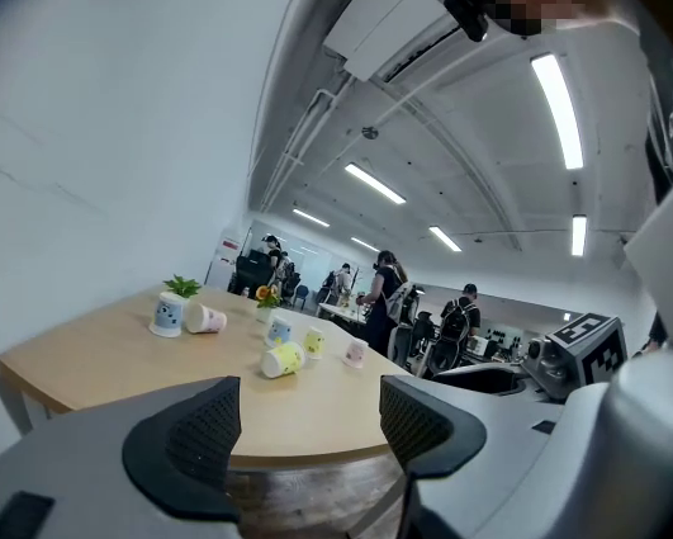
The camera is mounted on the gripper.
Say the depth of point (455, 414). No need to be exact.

Close to 5 centimetres.

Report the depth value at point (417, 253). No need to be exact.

It's about 608 centimetres away.

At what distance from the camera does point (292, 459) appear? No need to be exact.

Approximately 17 centimetres.

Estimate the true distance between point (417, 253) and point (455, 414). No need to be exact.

Looks like 660 centimetres.

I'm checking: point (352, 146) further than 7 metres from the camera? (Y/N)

N

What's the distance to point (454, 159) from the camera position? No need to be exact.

Maybe 258 centimetres.

